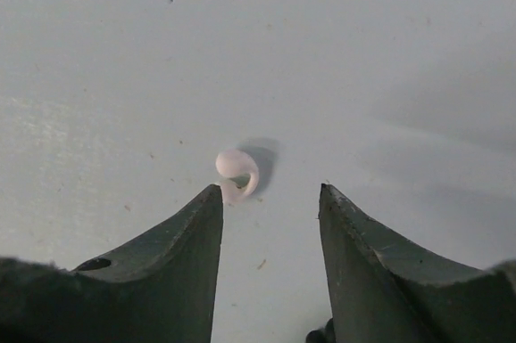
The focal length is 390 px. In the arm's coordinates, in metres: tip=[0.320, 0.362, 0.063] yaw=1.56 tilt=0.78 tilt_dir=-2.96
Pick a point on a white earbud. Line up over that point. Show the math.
White earbud: at (236, 164)
Spot straight below the gripper: (288, 170)
Gap right in the image: about -0.028 m
Gap up in the image: about 0.003 m
Image right, in the arm's axes = (cos(yaw), sin(yaw)) = (cos(1.56), sin(1.56)) = (0.011, 1.000)
Image up, in the arm's axes = (-sin(yaw), cos(yaw)) = (-1.000, 0.011)
Move = gap right * image right + gap up * image up = -0.028 * (0.011, 1.000) + 0.003 * (-1.000, 0.011) = (-0.003, -0.028) m
Target = tip + move = (0.320, 0.362) + (-0.003, -0.028) = (0.317, 0.334) m
Length of the move = sqrt((-0.003)^2 + (-0.028)^2) = 0.028 m
Lined up already (within 0.02 m)? 0.028 >= 0.02, so no
